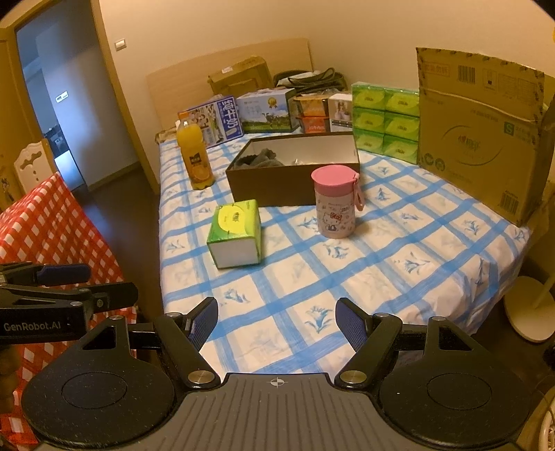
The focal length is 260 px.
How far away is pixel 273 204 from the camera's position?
0.691 m

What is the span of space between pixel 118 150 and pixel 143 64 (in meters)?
1.477

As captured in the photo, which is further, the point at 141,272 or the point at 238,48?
the point at 238,48

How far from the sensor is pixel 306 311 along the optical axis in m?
0.435

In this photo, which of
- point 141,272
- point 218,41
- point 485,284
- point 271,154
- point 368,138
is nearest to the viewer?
point 485,284

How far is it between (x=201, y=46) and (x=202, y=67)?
19.5cm

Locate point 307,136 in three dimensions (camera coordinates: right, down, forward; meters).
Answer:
(0.100, -0.331, 0.779)

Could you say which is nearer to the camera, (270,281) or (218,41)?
(270,281)

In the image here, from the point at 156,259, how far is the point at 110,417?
1572mm

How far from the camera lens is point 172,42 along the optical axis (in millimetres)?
1404

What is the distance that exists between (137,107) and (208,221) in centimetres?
159.1

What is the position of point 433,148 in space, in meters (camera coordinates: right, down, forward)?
(0.481, -0.280, 0.653)

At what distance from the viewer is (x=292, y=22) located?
5.234 ft

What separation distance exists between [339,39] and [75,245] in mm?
1973

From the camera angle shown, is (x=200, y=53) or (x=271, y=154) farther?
(x=200, y=53)

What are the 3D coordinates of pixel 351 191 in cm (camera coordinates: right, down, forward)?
(14.9, -9.6, 49.6)

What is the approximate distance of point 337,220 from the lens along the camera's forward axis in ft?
1.740

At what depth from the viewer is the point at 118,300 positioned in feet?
0.497

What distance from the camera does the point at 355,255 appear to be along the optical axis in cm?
51.2

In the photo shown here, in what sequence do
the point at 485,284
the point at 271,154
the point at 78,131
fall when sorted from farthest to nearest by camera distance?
the point at 78,131
the point at 271,154
the point at 485,284

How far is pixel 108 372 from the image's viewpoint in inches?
1.99

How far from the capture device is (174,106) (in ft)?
5.430

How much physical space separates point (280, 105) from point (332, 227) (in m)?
0.815
